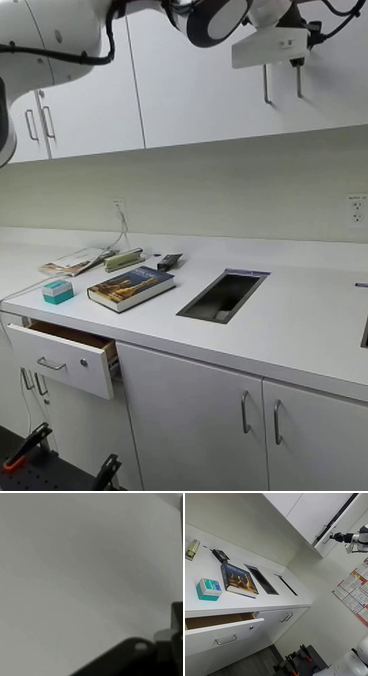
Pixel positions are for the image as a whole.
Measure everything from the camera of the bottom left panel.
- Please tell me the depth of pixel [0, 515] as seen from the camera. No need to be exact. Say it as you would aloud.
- nine inches
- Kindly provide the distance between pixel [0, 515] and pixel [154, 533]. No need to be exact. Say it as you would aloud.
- four inches
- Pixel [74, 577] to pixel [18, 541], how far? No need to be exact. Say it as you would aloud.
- two inches
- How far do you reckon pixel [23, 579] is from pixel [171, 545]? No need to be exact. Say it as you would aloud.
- four inches
